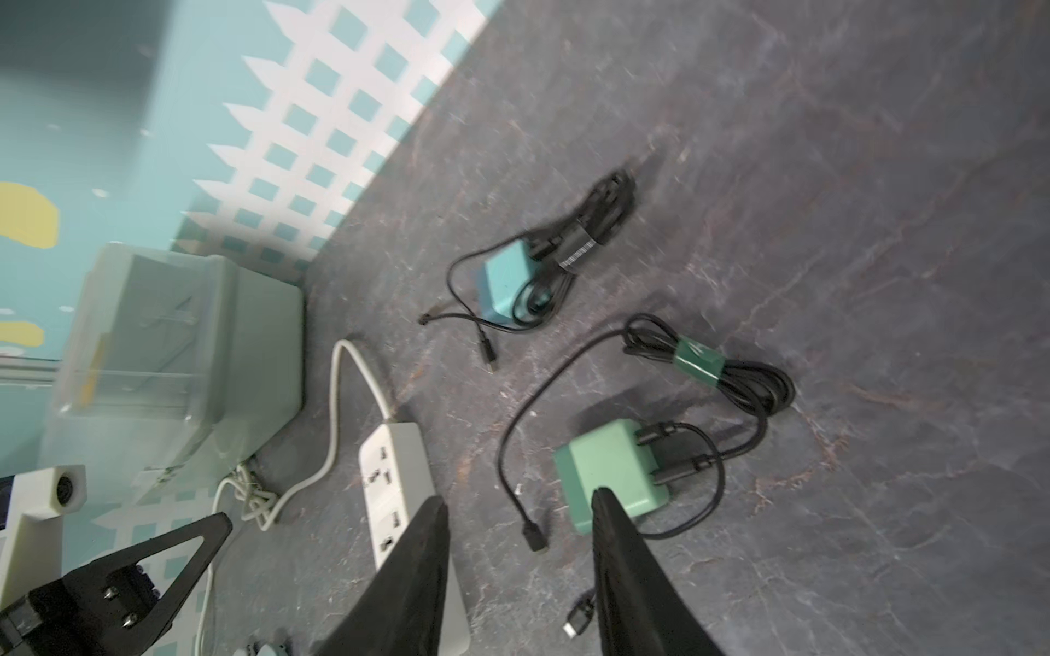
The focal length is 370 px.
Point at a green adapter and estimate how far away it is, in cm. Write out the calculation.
Location: (603, 458)
Opposite edges: (565, 493), (654, 457)
Span in pixels = √((654 - 565)² + (493 - 457)²) = 96 px
Physical span ≈ 4.9 cm
Depth = focal length × physical span / span in pixels = 370 × 4.9 / 96 = 18.9 cm
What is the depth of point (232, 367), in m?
0.44
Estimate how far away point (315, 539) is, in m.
0.42
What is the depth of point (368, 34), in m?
0.40
